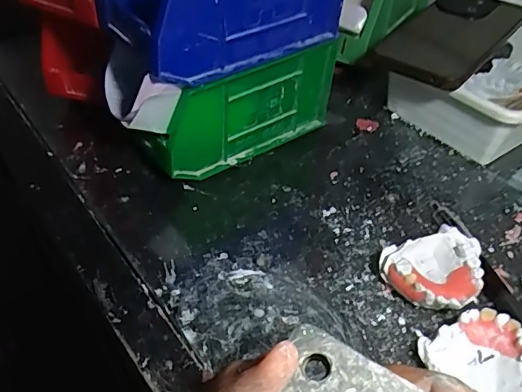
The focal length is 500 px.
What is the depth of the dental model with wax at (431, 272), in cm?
34.6
